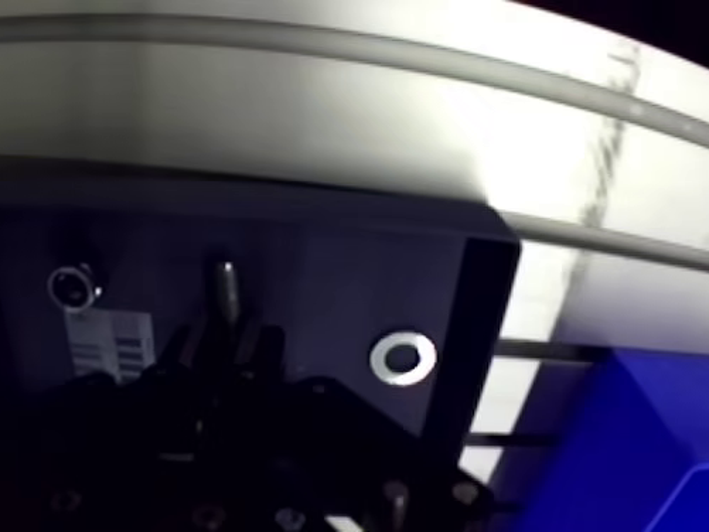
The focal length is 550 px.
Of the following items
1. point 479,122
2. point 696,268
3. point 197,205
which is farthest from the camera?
point 696,268

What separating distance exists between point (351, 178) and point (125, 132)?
0.08 meters

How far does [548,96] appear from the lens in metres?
0.17

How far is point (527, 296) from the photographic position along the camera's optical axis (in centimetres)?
19.5

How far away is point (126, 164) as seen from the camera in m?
0.17

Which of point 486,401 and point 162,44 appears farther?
point 486,401

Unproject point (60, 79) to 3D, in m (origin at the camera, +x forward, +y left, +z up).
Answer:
(0.151, 0.096, 0.062)

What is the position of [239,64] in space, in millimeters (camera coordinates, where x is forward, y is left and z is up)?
(154, 34, 61)

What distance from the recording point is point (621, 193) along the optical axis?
0.18 meters

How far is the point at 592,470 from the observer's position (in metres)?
0.20

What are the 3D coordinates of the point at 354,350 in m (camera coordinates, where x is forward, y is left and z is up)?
(0.195, 0.000, -0.030)

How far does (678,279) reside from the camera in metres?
0.20

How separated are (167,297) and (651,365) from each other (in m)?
0.19

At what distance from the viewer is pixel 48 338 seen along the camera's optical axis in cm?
18.7

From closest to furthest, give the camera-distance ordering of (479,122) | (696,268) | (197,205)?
(197,205), (479,122), (696,268)

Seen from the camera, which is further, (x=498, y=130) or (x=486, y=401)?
(x=486, y=401)

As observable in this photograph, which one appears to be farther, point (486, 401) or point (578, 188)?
point (486, 401)

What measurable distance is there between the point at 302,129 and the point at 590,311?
13.0 centimetres

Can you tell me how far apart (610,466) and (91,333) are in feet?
0.68

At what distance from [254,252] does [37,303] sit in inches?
3.51

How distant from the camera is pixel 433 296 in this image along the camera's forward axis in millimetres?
186

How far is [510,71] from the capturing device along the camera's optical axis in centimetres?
16.3

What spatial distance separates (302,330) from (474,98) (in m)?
0.10
